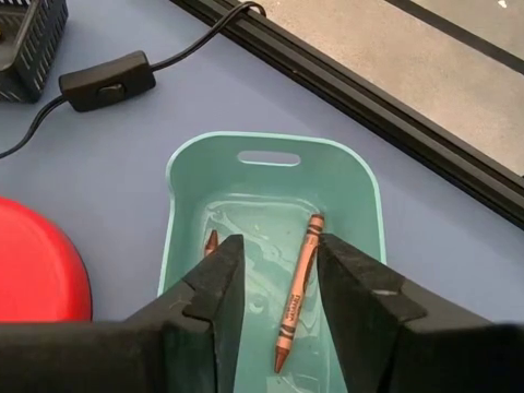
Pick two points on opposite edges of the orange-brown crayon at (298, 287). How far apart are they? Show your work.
Physical size ≈ 9.3 cm
Edges: (276, 372), (318, 214)
Size in the image = √((318 − 276)² + (372 − 214)²) = 163 px
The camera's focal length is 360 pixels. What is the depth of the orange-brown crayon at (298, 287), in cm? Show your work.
Depth = focal length × physical size ÷ size in the image = 360 × 9.3 ÷ 163 = 20.5 cm
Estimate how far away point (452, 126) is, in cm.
122.2
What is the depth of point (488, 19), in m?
1.43
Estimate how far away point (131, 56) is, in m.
0.24
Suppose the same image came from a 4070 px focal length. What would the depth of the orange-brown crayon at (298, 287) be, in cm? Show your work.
Depth = focal length × physical size ÷ size in the image = 4070 × 9.3 ÷ 163 = 232.2 cm
